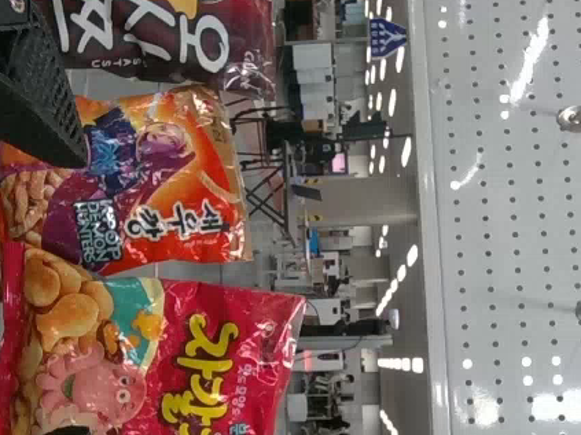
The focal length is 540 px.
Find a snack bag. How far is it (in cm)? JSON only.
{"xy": [172, 367], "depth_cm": 43.7}
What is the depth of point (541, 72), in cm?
48.8
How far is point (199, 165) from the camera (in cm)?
47.2
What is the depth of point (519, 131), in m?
0.483
